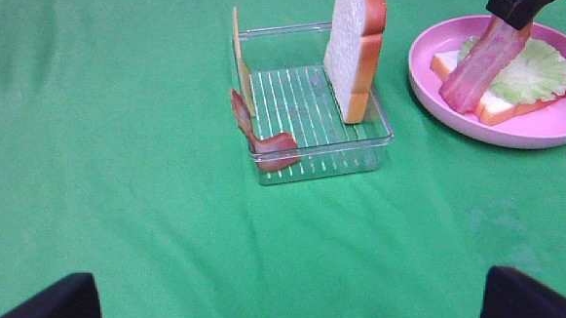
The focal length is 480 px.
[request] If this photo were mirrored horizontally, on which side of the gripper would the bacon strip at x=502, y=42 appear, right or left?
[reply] left
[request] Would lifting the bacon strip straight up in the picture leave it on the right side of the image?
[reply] yes
